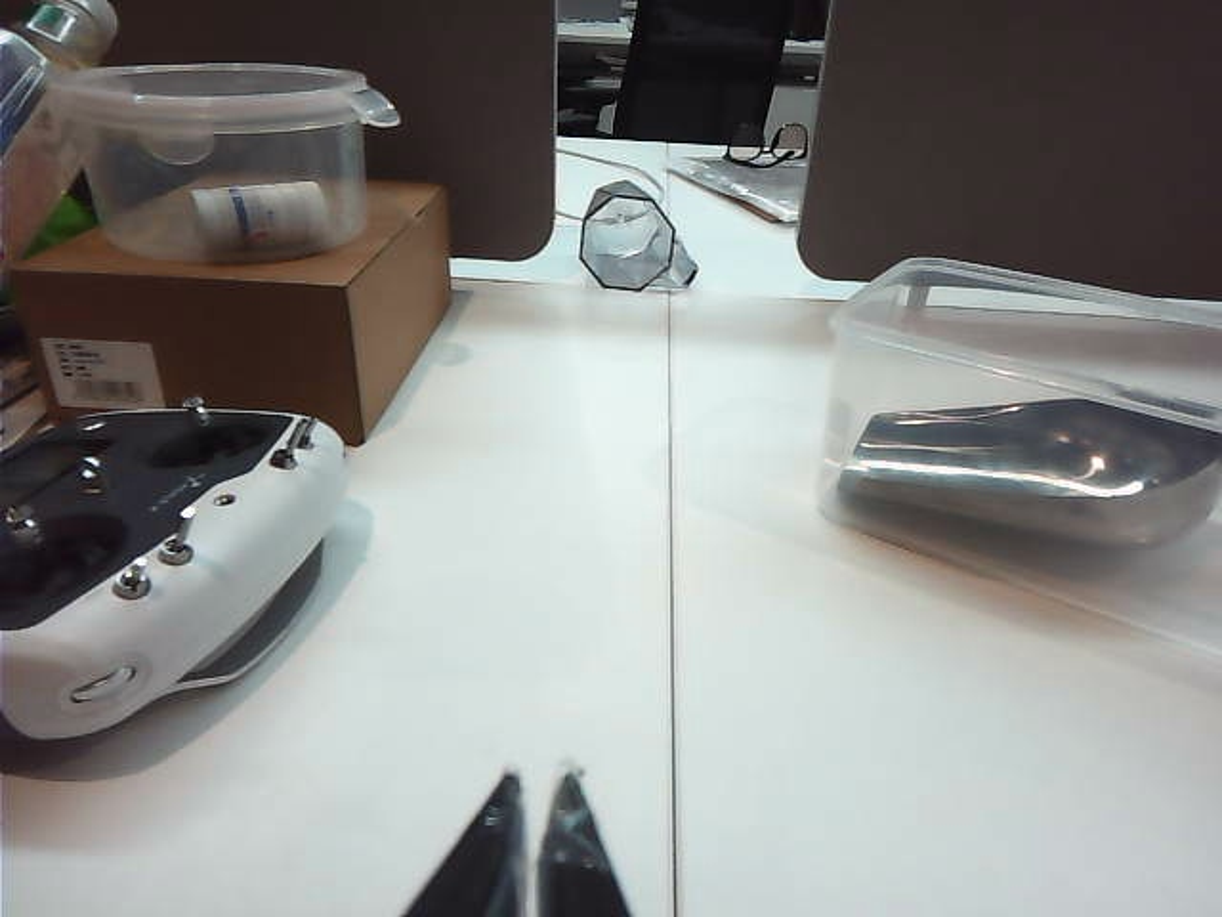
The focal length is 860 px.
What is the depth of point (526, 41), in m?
0.633
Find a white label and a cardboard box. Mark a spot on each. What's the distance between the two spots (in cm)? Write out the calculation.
White label: pixel (92, 369), depth: about 46.9 cm
Cardboard box: pixel (249, 304), depth: about 44.7 cm
Gap in the image plane: about 9.9 cm
Depth gap = 46.9 - 44.7 = 2.2 cm
Distance = sqrt(gap in the image plane^2 + depth gap^2) = sqrt(9.9^2 + 2.2^2) = 10.1 cm
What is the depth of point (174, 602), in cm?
28.2
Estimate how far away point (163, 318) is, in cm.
45.3
